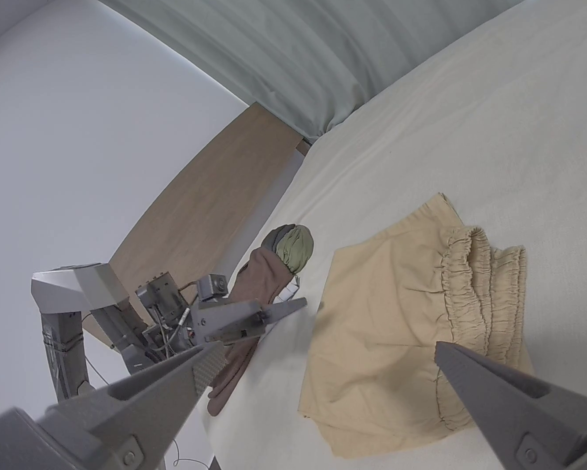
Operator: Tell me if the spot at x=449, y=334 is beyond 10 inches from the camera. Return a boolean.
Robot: false
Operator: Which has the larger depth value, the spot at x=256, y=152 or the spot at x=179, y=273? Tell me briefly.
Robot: The spot at x=256, y=152, I'd say.
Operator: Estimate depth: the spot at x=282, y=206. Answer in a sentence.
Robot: The spot at x=282, y=206 sits about 40.2 inches away.
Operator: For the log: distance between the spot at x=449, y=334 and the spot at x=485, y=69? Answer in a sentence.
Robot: It comes to 22.8 inches.
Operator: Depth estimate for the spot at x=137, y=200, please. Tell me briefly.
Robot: Looks like 37.6 inches.
